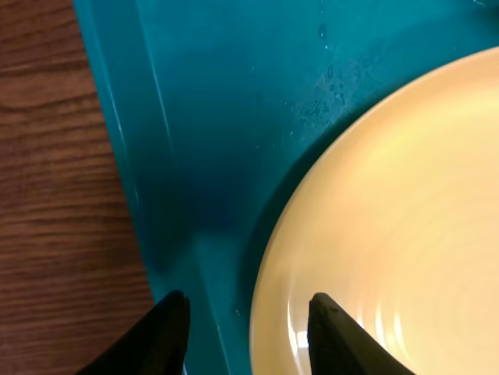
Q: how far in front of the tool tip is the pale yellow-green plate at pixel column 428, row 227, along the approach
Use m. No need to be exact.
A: That'd be 0.03 metres.
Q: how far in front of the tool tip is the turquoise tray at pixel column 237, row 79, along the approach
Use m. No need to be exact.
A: That'd be 0.05 metres.
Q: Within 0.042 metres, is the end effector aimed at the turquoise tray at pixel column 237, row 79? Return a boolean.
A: false
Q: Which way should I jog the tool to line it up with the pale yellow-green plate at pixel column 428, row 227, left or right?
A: Going by the photo, right.
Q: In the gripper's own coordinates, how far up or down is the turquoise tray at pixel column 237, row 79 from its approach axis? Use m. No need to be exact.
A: You'd move 0.05 metres up.
